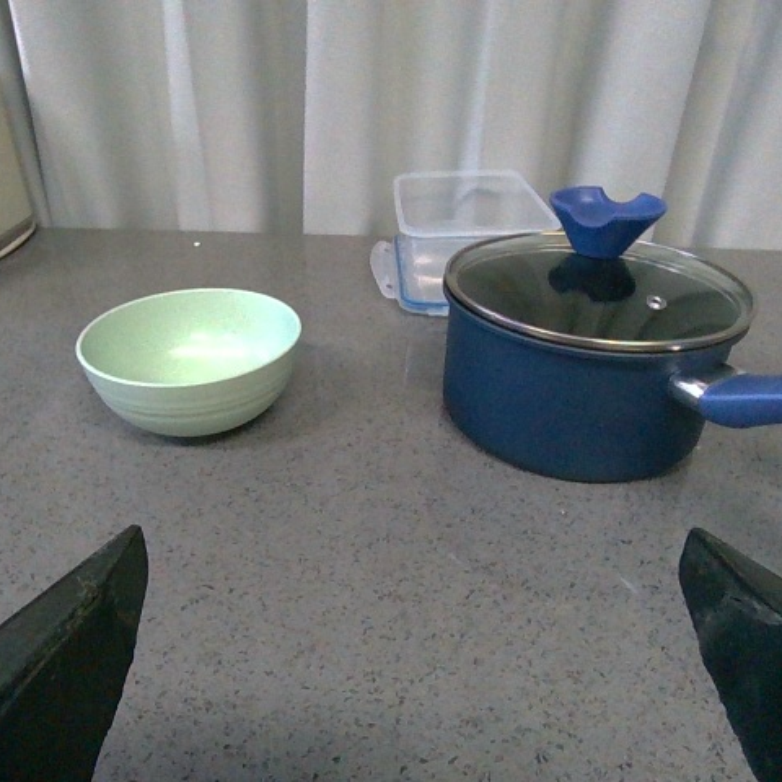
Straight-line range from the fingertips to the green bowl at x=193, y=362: 36.6 cm.
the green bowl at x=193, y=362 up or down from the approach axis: Down.
